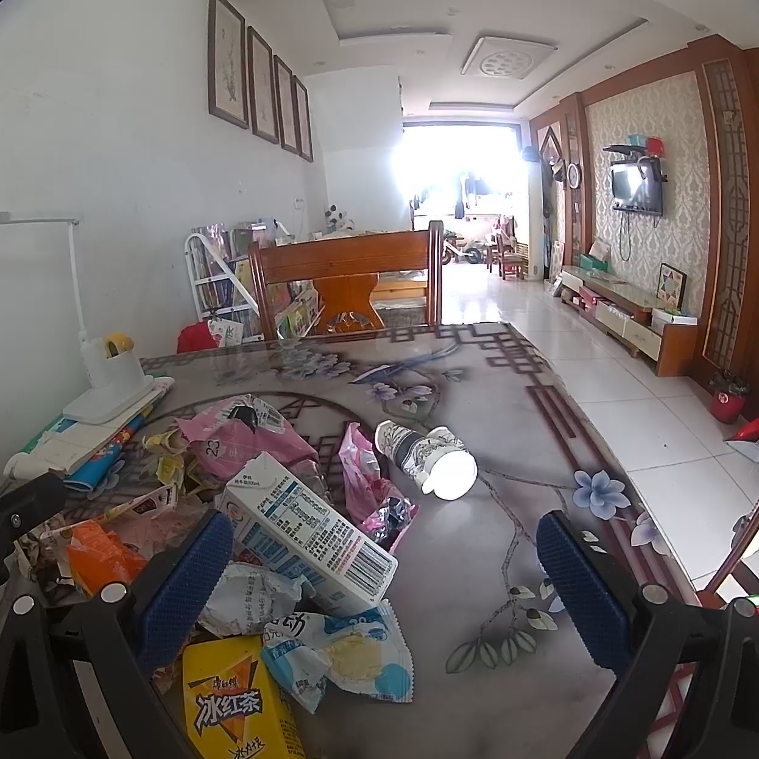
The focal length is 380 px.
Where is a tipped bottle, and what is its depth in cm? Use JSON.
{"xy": [428, 457], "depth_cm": 30.0}
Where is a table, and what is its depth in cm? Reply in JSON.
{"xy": [507, 610], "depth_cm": 21.9}
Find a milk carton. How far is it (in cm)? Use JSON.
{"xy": [312, 536], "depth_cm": 20.3}
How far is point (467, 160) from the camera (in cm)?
425.5
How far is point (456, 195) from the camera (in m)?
4.518
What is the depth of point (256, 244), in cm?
71.7
